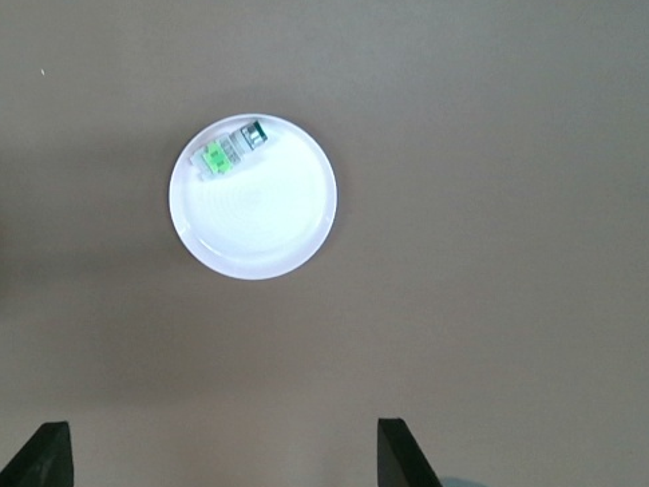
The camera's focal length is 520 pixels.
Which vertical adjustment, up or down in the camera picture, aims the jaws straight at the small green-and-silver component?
Up
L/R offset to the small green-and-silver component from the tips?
0.030 m left
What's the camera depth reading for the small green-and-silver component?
~0.545 m
